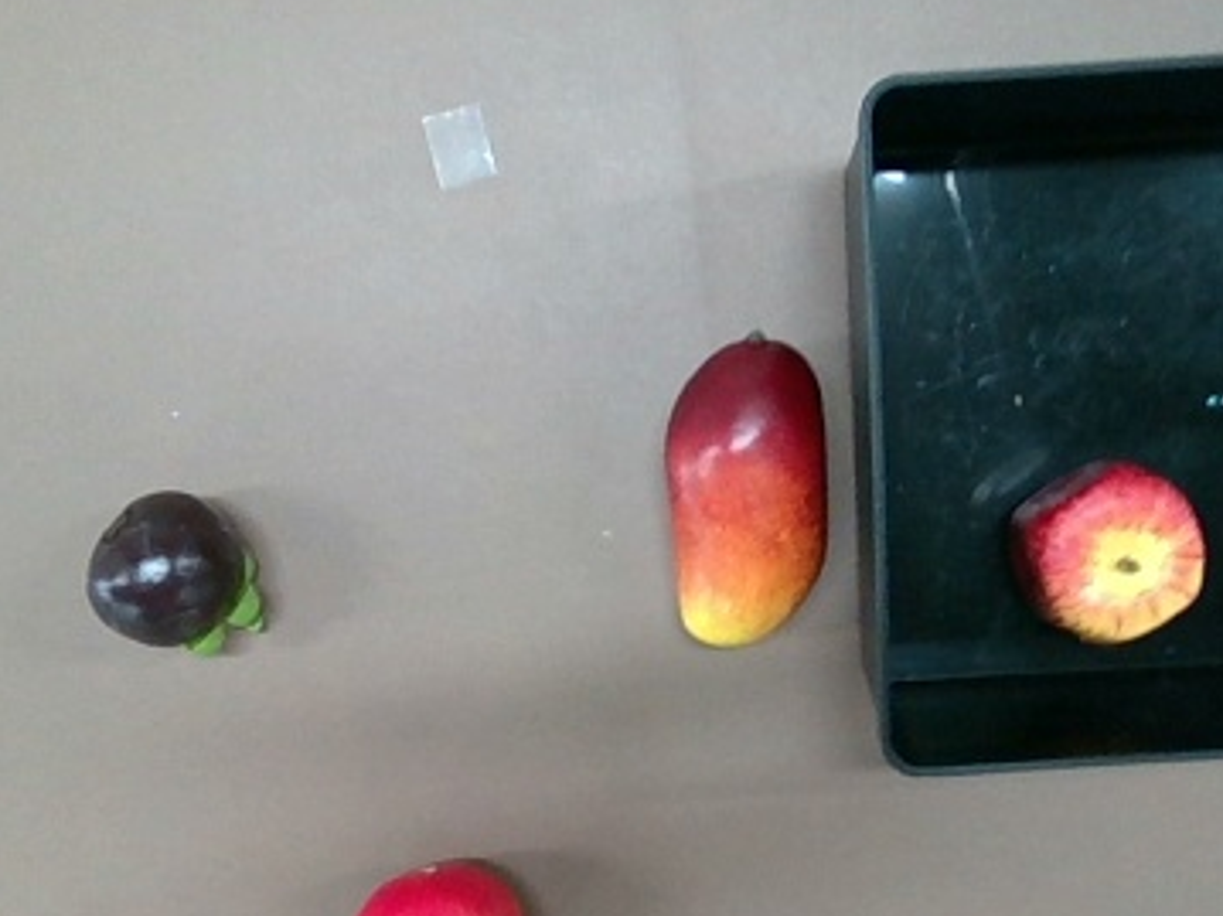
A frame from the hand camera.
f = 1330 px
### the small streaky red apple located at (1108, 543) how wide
6.8 centimeters.

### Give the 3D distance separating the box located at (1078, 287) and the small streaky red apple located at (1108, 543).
11.5 centimeters.

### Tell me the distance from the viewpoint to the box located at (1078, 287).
53.6 centimeters.

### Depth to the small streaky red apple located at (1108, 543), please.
48.9 centimeters.

